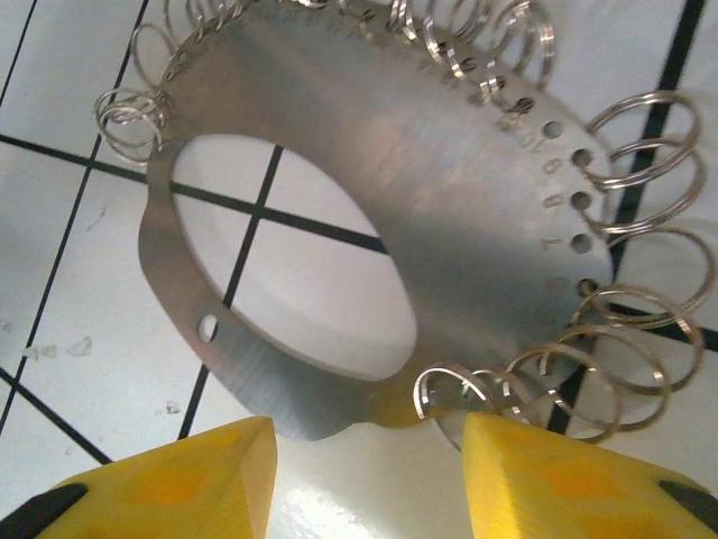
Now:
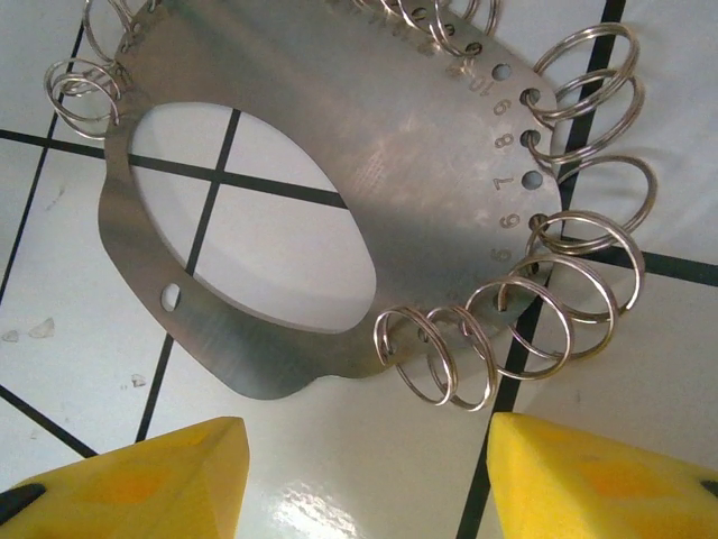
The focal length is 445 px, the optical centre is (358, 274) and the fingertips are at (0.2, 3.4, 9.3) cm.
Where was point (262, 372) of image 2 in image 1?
[296, 412]
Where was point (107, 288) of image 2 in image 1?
[144, 312]
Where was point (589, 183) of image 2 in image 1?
[640, 250]
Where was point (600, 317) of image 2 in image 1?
[651, 390]
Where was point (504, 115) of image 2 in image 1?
[554, 174]
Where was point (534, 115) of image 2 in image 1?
[586, 177]
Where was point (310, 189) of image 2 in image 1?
[352, 232]
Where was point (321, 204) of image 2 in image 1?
[363, 248]
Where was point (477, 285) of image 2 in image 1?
[521, 347]
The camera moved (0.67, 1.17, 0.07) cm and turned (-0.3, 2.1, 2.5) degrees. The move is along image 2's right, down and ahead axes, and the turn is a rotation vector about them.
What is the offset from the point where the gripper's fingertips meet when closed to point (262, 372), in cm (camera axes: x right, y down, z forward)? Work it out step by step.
Same point in image 1: (296, 412)
Lens distortion: small
Corrected for the turn = (296, 412) rotated by (0.3, -2.1, -2.5) degrees = (285, 413)
Disparity in y = 413 - 372 = 41 px
Pixels from centre = 413 - 274 = 139 px
Depth = (focal length * move down - pixels from centre * move ahead) / disparity = (445 * 1.17 - 139 * 0.07) / 41 = (520.65 - 9.73) / 41 = 510.92 / 41 = 12.5 cm
Right of the camera = (x - centre x) * depth / focal length = (262 - 358) * 12.5 / 445 = -2.7 cm
Down from the camera = (y - centre y) * depth / focal length = (372 - 274) * 12.5 / 445 = 2.8 cm
From the fingertips = (right, down, depth) - fingertips = (-2.7, 2.8, 12.5) - (0.2, 3.4, 9.3) = (-2.9, -0.6, 3.2) cm
Between the fingers? no
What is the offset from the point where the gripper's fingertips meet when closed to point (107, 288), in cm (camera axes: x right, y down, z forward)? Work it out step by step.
Same point in image 1: (144, 312)
Lens distortion: small
Corrected for the turn = (144, 312) rotated by (0.3, -2.1, -2.5) degrees = (126, 320)
Disparity in y = 320 - 288 = 32 px
Pixels from centre = 320 - 274 = 46 px
Depth = (focal length * move down - pixels from centre * move ahead) / disparity = (445 * 1.17 - 46 * 0.07) / 32 = (520.65 - 3.22) / 32 = 517.43 / 32 = 16.2 cm
Right of the camera: about -9.3 cm
Down from the camera: about 0.5 cm
From the fingertips = (right, down, depth) - fingertips = (-9.3, 0.5, 16.2) - (0.2, 3.4, 9.3) = (-9.5, -2.9, 6.9) cm
Between the fingers? no
